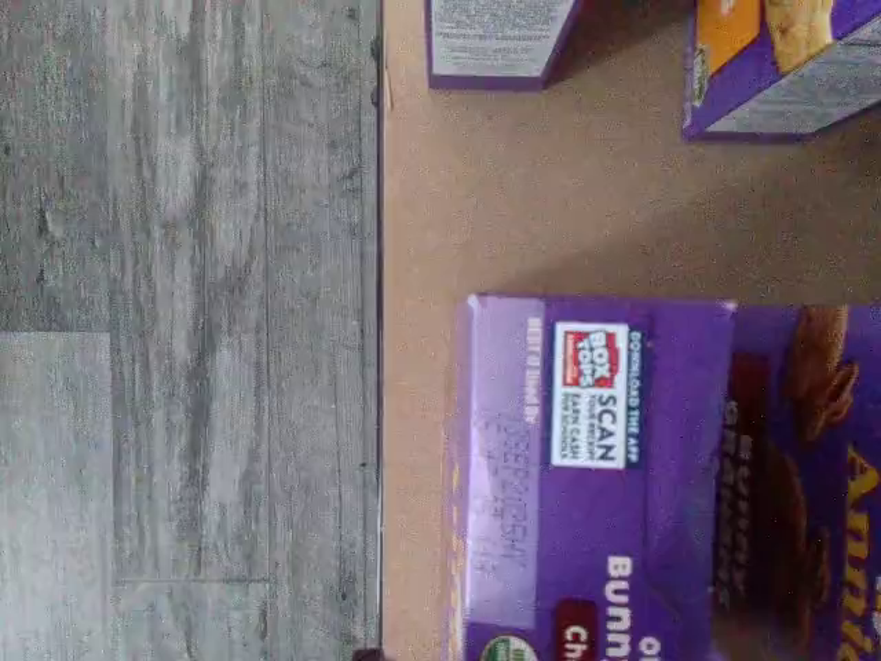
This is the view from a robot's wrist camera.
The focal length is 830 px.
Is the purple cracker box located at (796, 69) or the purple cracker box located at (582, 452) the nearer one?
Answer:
The purple cracker box located at (582, 452).
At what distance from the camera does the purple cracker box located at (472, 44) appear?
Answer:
28.2 centimetres.
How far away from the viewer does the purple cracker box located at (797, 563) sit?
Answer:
23.4 centimetres.
